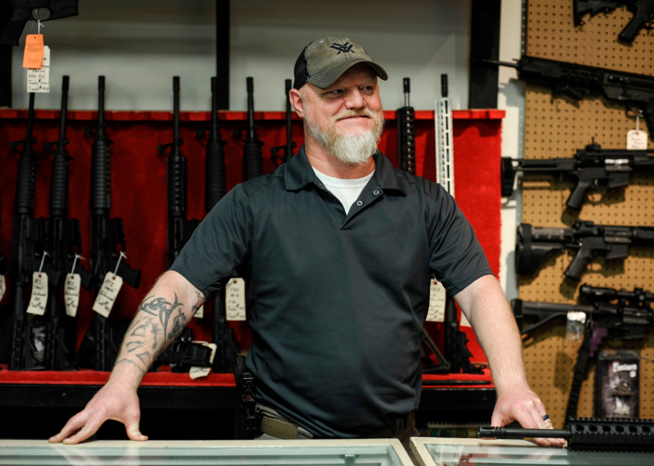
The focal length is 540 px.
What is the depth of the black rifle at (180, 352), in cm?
235.2
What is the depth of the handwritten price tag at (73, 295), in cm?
246.7
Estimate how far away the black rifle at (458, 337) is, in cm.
247.5
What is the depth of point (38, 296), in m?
2.404
